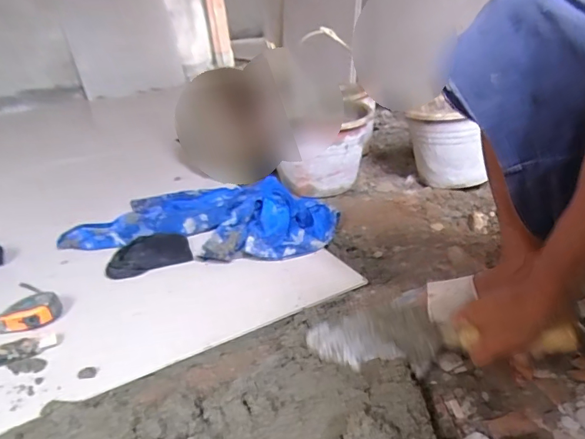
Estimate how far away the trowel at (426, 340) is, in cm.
53.5
